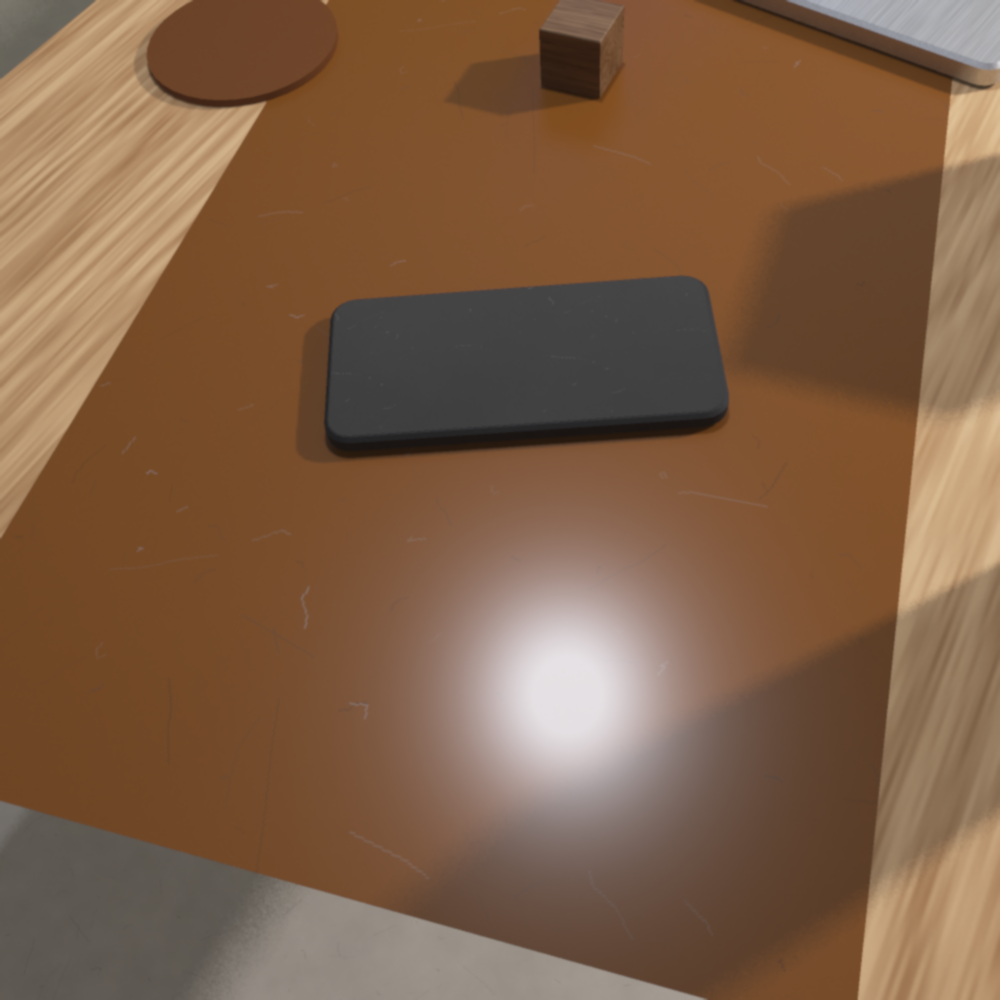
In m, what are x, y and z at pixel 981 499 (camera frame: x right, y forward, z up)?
(0.166, 0.394, 0.000)

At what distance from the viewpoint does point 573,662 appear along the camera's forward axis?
1.209ft

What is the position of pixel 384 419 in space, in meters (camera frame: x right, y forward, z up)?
(-0.042, 0.419, 0.030)

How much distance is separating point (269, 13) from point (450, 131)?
13.4 centimetres

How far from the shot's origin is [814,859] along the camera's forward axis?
0.329 m

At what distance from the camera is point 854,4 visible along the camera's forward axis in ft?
1.762

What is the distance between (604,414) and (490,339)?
57mm

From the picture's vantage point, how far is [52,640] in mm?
385

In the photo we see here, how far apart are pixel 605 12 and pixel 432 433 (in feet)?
0.763

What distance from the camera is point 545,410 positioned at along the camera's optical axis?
1.368 ft

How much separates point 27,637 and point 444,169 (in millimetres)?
266

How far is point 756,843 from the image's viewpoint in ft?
1.090

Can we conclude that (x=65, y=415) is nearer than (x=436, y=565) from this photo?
No

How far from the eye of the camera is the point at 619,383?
0.422 metres

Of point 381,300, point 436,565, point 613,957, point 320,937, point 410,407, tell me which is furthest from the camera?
point 320,937

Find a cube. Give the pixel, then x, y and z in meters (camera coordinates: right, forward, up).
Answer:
[581, 46], at (0.036, 0.510, 0.203)

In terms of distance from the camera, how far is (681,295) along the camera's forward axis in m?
0.445
